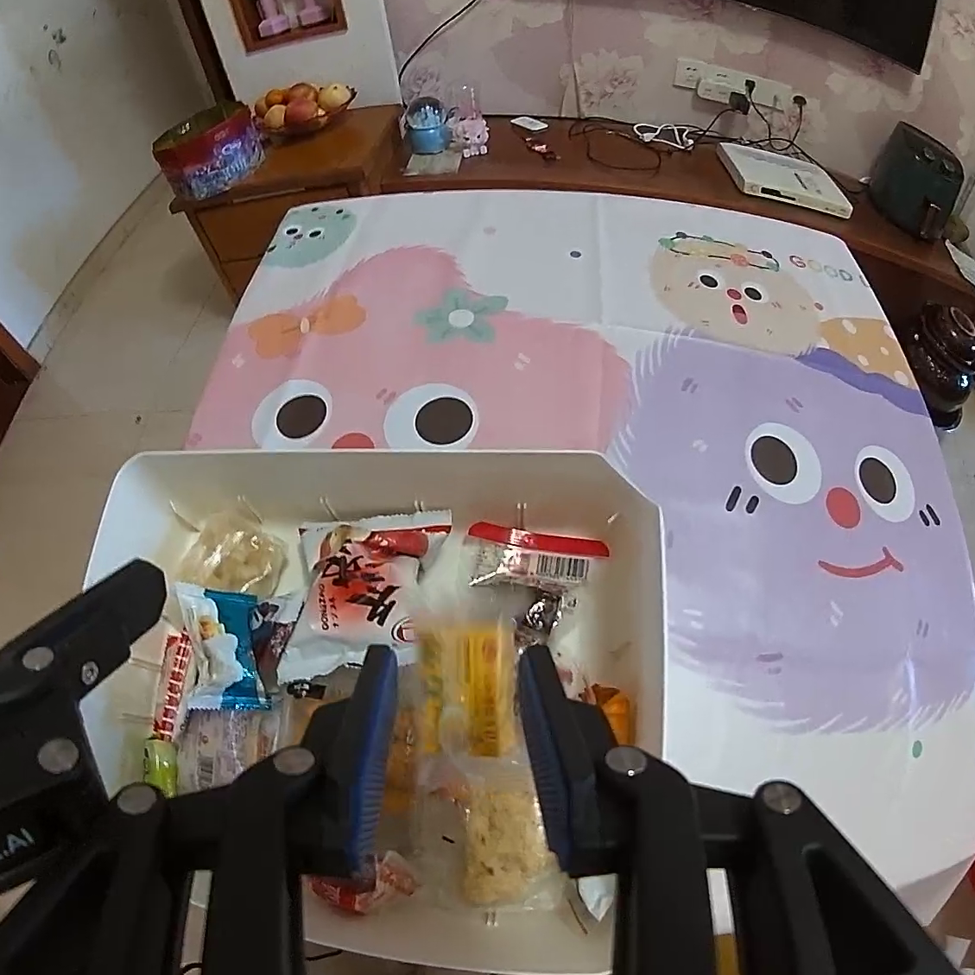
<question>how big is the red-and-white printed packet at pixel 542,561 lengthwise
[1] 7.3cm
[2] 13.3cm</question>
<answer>1</answer>
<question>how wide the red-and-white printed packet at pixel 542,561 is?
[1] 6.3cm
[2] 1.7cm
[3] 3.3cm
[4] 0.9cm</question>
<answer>3</answer>
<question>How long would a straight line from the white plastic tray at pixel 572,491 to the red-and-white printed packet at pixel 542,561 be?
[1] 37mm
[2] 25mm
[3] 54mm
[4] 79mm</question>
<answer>3</answer>
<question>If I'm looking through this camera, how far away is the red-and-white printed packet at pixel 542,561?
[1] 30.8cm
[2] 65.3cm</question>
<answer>1</answer>
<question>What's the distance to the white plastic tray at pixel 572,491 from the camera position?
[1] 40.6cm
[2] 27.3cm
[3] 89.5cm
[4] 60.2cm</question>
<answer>2</answer>
